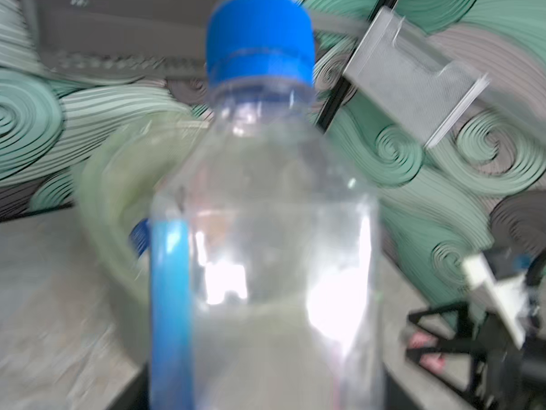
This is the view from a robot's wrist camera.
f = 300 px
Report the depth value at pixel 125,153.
The z-distance from the camera to pixel 125,153 is 33.2 centimetres.
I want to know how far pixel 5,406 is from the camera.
Pixel 5,406 appears at a camera distance of 37.5 centimetres.
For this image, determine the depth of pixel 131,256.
Pixel 131,256 has a depth from the camera of 25.1 centimetres.
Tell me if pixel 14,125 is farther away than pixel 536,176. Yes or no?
no
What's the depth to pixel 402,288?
The camera is separated from pixel 402,288 by 75.6 centimetres.
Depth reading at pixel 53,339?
From where the picture was taken, pixel 53,339 is about 43.4 centimetres away.
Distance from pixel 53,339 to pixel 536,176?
Straight-line distance, pixel 536,176 to pixel 53,339: 88.9 centimetres.
